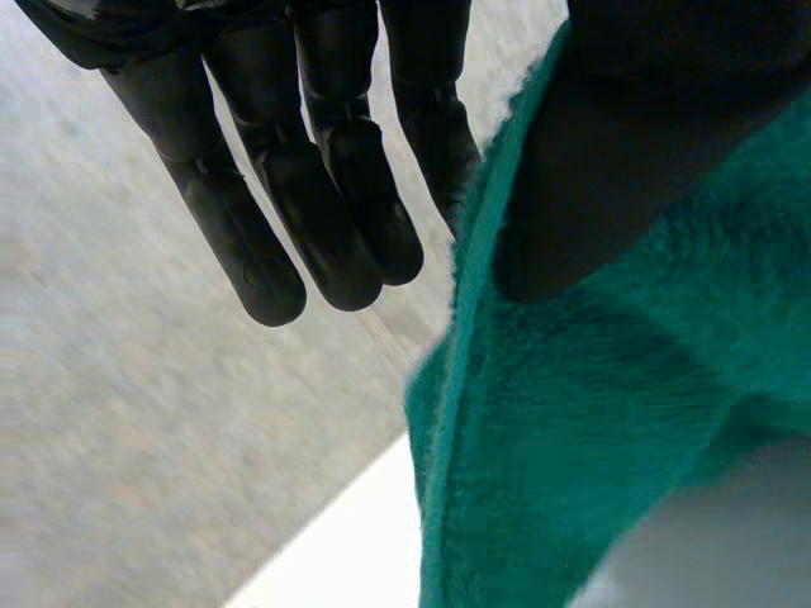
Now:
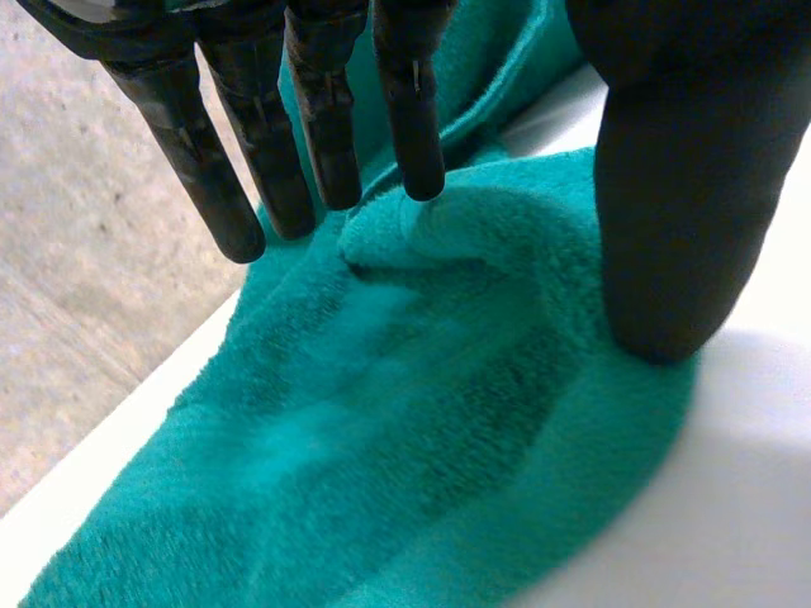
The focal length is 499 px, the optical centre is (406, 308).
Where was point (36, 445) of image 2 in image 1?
[360, 442]
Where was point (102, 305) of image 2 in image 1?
[414, 328]
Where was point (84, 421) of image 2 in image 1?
[394, 427]
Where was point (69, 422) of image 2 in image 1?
[383, 426]
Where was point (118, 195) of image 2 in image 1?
[433, 234]
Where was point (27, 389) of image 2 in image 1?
[358, 393]
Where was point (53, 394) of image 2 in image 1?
[375, 400]
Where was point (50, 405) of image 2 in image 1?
[372, 410]
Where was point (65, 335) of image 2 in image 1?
[387, 350]
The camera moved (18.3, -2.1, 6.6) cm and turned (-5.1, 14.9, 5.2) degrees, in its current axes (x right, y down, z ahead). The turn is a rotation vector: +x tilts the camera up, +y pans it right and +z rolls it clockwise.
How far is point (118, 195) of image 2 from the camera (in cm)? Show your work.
In image 1: (433, 234)
Lens distortion: small
Corrected for the turn = (433, 234) rotated by (5.1, -14.9, -5.2) degrees = (292, 189)
Disparity in x = 292 - 118 = 174 px
Pixels from centre = 292 - 406 = -114 px
Depth = (focal length × move right - pixels from centre × move ahead) / disparity = (499 × 18.3 - (-114) × 6.6) / 174 = (9131.7 - (-752.4)) / 174 = 9884.1 / 174 = 56.8 cm
